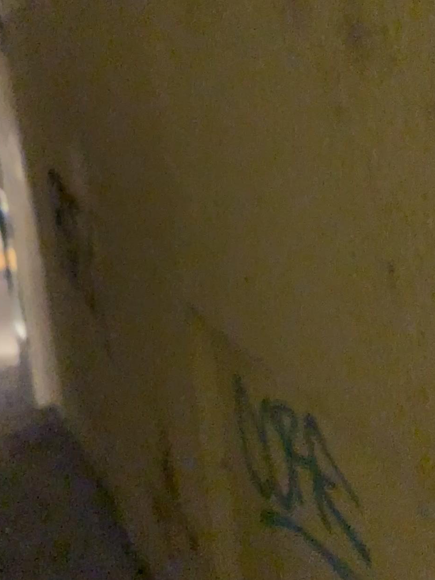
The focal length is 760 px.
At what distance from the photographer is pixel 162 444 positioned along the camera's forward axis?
9.72ft

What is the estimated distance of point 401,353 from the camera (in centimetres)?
116

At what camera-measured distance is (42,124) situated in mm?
4244

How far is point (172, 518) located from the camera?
9.90 feet

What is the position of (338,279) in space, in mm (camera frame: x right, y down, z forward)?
(209, -19, 1306)

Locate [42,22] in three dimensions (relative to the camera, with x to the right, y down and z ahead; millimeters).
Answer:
(-831, -1271, 3569)

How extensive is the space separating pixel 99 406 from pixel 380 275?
3.18m

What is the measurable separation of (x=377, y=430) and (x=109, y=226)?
187 centimetres

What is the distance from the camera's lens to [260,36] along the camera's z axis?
4.63 feet

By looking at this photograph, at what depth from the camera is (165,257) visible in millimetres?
2314

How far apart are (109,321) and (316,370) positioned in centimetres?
207

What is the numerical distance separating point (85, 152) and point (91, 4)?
78 cm

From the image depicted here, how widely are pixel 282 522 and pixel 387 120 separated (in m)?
1.28

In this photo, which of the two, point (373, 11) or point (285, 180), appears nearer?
point (373, 11)

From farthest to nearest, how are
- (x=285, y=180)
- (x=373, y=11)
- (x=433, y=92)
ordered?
(x=285, y=180) > (x=373, y=11) > (x=433, y=92)

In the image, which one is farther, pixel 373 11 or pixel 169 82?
pixel 169 82

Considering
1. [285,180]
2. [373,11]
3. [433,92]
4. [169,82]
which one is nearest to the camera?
[433,92]

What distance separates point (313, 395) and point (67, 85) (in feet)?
7.32

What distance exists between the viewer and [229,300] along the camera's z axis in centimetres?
187

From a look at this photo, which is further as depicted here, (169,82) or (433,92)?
(169,82)

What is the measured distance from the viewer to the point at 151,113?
84.3 inches

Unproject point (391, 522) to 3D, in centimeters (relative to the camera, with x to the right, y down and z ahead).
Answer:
(32, 43, 144)

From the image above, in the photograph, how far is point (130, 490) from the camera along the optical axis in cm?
363
